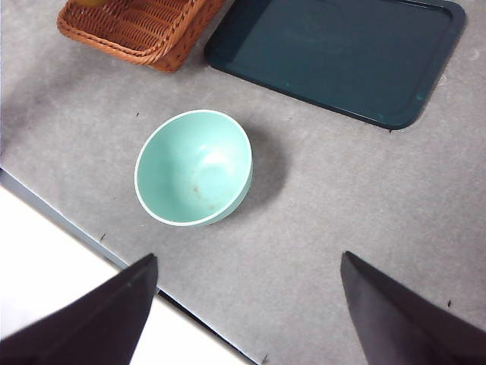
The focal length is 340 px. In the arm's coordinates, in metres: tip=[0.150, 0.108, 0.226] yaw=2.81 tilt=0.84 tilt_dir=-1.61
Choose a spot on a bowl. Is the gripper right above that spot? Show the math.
Bowl: pixel (194, 168)
Spot straight below the gripper: (318, 308)
Error right in the picture ≈ -0.125 m
Error up in the picture ≈ 0.146 m
Picture right, in the arm's axes = (cos(yaw), sin(yaw)) = (cos(2.81), sin(2.81)) = (-0.946, 0.326)
Picture up, in the arm's axes = (-sin(yaw), cos(yaw)) = (-0.326, -0.946)
Move = error right * picture right + error up * picture up = -0.125 * (-0.946, 0.326) + 0.146 * (-0.326, -0.946) = (0.071, -0.179) m
New position = tip + move = (0.150, 0.108) + (0.071, -0.179) = (0.221, -0.071) m
Distance to move = sqrt(0.071^2 + (-0.179)^2) = 0.193 m
Lined up (within 0.02 m)? 0.193 >= 0.02, so no
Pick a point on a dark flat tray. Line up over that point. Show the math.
Dark flat tray: pixel (338, 57)
Spot straight below the gripper: (318, 308)
Error right in the picture ≈ 0.042 m
Error up in the picture ≈ 0.263 m
Picture right, in the arm's axes = (cos(yaw), sin(yaw)) = (cos(2.81), sin(2.81)) = (-0.946, 0.326)
Picture up, in the arm's axes = (-sin(yaw), cos(yaw)) = (-0.326, -0.946)
Move = error right * picture right + error up * picture up = 0.042 * (-0.946, 0.326) + 0.263 * (-0.326, -0.946) = (-0.125, -0.235) m
New position = tip + move = (0.150, 0.108) + (-0.125, -0.235) = (0.025, -0.127) m
Distance to move = sqrt((-0.125)^2 + (-0.235)^2) = 0.266 m
Already lined up (within 0.02 m)? 0.266 >= 0.02, so no
